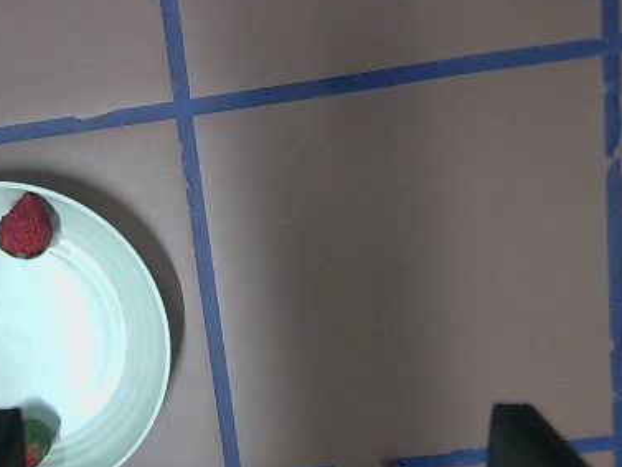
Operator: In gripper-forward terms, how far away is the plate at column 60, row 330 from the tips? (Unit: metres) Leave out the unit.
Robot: 0.300
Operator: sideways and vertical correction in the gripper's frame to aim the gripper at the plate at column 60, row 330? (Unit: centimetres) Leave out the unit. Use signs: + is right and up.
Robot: [-10.3, -8.0]
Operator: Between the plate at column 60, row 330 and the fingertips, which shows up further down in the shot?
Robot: the fingertips
